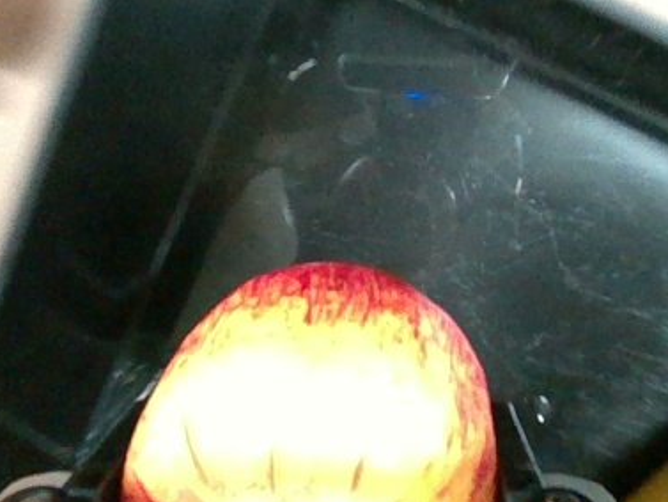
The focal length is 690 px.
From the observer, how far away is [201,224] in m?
0.26

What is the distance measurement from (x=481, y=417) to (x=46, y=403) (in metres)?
0.16

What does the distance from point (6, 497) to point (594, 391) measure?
19.6cm

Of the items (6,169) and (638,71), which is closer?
(638,71)

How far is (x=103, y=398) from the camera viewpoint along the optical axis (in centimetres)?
27.8

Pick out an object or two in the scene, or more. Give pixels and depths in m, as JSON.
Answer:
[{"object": "red-and-yellow apple", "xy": [312, 435], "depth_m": 0.113}, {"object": "box floor", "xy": [500, 204], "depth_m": 0.236}]

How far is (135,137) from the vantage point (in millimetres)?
190

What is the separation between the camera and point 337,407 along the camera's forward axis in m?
0.11

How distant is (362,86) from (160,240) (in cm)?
9.3

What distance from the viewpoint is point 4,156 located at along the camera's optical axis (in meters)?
0.26

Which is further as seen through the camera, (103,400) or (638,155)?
(103,400)

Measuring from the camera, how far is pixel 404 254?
0.25m

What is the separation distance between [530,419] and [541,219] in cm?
7.5

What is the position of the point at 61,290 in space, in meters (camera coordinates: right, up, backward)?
(-0.075, -0.010, -0.194)

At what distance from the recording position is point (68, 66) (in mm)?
145

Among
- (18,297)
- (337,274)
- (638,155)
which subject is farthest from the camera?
(638,155)

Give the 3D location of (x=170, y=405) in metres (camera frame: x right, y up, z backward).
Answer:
(-0.028, -0.026, -0.123)

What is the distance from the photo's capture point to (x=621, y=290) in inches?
9.32
